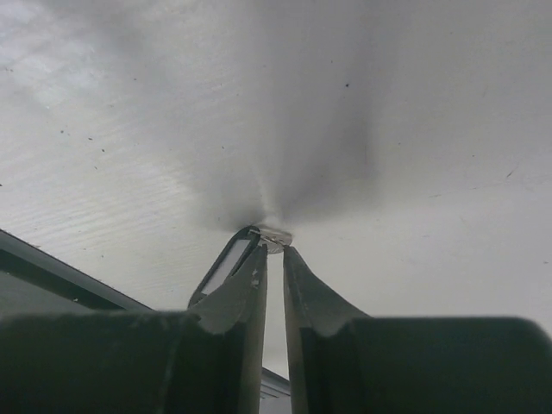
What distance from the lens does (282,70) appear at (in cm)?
9.4

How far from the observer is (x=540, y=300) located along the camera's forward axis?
9.45 inches

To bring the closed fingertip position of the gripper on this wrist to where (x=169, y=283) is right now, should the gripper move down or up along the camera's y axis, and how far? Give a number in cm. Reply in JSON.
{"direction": "down", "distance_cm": 2.8}

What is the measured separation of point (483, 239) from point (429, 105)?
0.326ft

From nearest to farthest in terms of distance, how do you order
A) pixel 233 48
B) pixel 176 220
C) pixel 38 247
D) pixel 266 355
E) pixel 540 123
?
pixel 233 48 → pixel 540 123 → pixel 176 220 → pixel 38 247 → pixel 266 355

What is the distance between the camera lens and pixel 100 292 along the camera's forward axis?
22.9cm

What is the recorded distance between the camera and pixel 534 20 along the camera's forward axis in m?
0.084

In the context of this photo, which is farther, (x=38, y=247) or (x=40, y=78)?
(x=38, y=247)

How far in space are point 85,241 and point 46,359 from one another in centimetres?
15.9

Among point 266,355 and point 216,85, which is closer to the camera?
point 216,85

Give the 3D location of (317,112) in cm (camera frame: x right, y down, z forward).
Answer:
(1.3, -3.1, 10.6)

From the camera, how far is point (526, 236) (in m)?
0.169

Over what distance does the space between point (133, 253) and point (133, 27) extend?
12.6cm

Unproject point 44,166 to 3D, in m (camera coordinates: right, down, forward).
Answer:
(-0.088, -0.017, 0.125)

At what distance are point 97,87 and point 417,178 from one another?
0.116m

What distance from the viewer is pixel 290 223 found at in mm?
158

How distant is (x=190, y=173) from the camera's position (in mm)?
129

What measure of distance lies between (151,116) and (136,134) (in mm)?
10

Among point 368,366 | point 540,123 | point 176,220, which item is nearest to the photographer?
point 368,366

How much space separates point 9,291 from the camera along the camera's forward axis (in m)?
0.217

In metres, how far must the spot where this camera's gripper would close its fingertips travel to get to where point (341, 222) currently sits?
0.035

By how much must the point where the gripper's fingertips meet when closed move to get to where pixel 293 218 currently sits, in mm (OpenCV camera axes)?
(9, -14, 5)

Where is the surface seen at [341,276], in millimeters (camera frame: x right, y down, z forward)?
(39, 39, 205)

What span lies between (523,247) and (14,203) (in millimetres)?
249

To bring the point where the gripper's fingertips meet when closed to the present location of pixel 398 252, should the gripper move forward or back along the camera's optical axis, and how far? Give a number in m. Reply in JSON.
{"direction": "forward", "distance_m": 0.031}

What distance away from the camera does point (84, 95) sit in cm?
10.0
